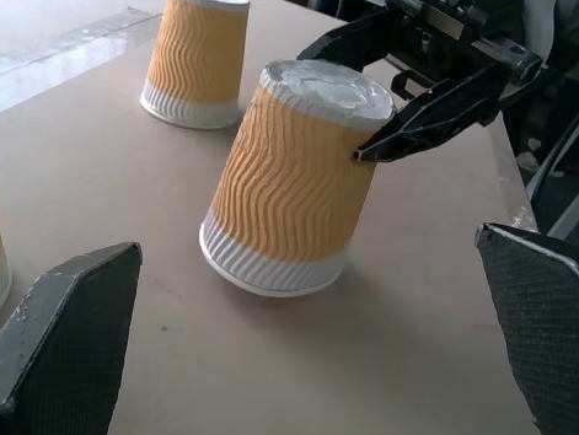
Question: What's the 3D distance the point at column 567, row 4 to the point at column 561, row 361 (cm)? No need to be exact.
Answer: 22

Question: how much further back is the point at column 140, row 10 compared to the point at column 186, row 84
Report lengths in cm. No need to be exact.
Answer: 19

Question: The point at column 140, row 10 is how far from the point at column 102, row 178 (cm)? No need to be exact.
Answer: 33

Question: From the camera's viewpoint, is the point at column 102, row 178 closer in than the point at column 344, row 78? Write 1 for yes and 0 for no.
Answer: 0

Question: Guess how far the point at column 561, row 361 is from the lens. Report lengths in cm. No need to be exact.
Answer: 8

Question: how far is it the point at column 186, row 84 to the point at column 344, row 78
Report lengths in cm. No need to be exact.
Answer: 15

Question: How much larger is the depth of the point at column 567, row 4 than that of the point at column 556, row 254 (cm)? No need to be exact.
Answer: 16

